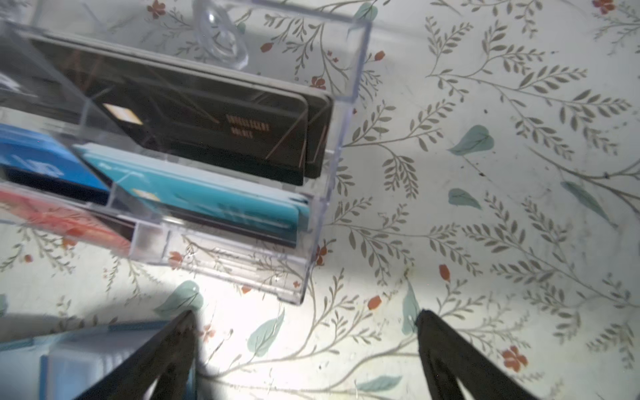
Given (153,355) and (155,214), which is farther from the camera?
(155,214)

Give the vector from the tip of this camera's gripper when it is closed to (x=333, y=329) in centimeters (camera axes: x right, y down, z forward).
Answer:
(1.8, 3.2, 5.3)

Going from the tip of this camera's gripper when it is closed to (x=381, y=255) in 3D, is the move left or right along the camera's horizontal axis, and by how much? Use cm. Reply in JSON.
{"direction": "right", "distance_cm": 5.1}

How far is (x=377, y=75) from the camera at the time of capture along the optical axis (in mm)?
166

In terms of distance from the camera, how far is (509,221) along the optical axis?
0.152 meters

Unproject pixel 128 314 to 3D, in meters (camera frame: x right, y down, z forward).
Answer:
(-0.120, 0.075, 0.150)

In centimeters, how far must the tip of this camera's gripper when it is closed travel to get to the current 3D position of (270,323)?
6.6

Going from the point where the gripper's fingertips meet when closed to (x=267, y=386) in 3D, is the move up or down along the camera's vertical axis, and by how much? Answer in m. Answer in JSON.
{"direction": "down", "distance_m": 0.065}

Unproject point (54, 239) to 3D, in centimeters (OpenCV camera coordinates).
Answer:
(-17.8, 3.0, 15.7)

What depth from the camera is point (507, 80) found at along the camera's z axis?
0.163 meters

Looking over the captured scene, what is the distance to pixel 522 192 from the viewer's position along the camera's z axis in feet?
0.504

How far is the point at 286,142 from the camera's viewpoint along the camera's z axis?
80 mm

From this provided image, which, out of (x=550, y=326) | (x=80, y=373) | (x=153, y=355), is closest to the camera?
(x=153, y=355)

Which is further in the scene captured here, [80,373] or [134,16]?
[134,16]

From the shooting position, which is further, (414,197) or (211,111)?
(414,197)

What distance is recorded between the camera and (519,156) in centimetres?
15.6

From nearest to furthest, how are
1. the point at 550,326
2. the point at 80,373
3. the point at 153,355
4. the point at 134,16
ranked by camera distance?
the point at 153,355 → the point at 80,373 → the point at 550,326 → the point at 134,16

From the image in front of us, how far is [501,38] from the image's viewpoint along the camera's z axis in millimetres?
166

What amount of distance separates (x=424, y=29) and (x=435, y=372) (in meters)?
0.202

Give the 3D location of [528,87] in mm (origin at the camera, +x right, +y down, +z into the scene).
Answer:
(159, -72, 162)

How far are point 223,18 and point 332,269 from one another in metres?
0.193

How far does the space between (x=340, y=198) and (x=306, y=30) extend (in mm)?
123

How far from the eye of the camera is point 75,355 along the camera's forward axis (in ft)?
0.400

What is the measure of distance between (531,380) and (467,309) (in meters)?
0.053

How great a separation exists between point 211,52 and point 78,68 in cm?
11.6

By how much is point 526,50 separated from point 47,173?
0.309m

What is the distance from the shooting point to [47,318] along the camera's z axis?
0.494ft
